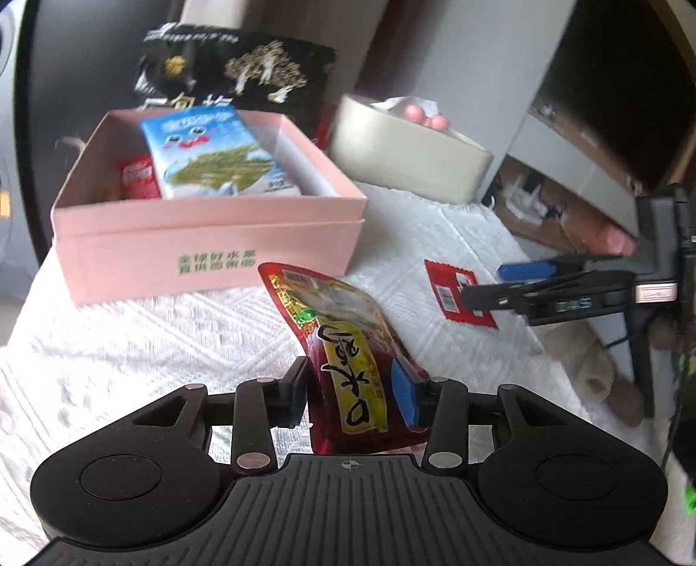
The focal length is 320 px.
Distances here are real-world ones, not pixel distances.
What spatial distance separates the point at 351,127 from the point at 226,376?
0.33 m

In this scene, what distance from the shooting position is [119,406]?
0.12 meters

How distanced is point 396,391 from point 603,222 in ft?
8.03

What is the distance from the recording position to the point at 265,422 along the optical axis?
0.08 m

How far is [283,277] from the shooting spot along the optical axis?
0.597ft

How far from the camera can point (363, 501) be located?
0.05m

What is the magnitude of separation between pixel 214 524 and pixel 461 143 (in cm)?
45.1

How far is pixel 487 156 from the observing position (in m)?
0.41

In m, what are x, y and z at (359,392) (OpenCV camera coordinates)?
(0.005, 0.045, 0.136)

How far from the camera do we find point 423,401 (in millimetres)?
100

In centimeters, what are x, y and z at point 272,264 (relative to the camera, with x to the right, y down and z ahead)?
(-4.6, -1.4, 19.1)

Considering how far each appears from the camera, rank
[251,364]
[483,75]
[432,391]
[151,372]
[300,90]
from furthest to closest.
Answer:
[483,75], [300,90], [251,364], [151,372], [432,391]

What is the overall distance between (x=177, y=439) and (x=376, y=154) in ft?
1.27

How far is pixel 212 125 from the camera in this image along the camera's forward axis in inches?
8.93

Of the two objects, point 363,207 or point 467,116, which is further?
point 467,116

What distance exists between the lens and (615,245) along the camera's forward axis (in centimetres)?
169.2

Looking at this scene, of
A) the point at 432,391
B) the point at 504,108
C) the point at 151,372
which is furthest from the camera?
the point at 504,108

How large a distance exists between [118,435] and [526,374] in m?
0.26

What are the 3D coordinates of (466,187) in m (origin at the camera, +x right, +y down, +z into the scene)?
(0.171, -0.145, 0.438)

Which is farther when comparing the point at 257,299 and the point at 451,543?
the point at 257,299

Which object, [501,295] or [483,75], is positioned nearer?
[501,295]

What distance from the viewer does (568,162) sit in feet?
3.69

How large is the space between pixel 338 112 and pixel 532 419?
414 millimetres
